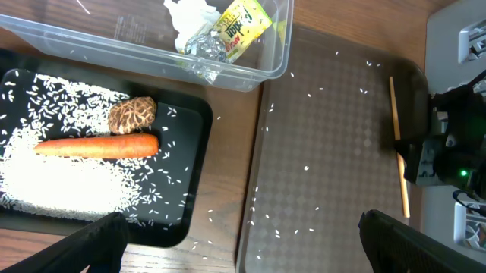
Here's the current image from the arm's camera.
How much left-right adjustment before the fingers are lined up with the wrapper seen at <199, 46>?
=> left 0.057 metres
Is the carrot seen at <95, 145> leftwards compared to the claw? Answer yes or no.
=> yes
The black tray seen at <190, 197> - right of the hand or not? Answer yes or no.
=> no
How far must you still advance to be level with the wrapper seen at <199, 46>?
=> approx. 0.253 metres
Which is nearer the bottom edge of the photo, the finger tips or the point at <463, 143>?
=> the finger tips
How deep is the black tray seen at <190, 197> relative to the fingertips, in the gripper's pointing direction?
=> approx. 0.188 metres
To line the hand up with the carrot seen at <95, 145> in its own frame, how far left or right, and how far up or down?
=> left 0.179 metres; down 0.067 metres
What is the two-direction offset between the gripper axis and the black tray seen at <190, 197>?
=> left 0.072 metres; down 0.145 metres
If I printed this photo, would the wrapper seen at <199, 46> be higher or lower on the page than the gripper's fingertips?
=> higher
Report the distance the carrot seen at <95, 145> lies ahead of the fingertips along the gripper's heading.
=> approx. 0.188 metres
